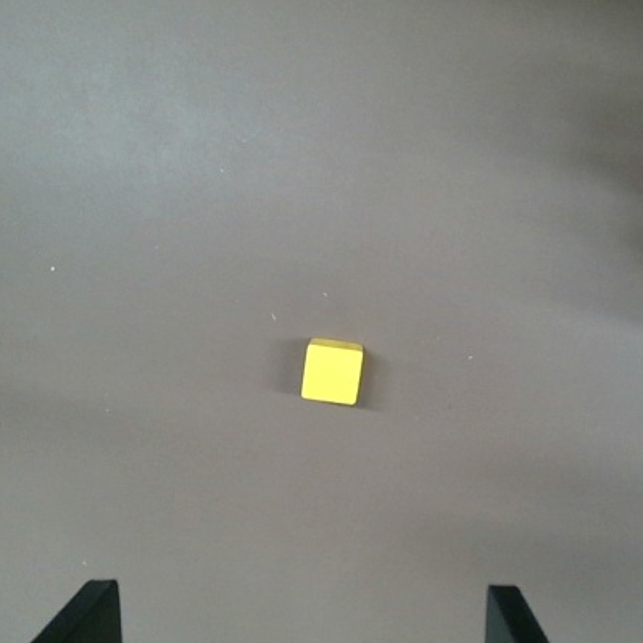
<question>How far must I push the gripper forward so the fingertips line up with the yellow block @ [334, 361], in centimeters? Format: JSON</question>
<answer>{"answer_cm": 39.9}</answer>
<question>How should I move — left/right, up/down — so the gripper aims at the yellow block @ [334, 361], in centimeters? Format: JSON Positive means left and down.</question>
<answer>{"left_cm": 0.0, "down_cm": -2.4}</answer>
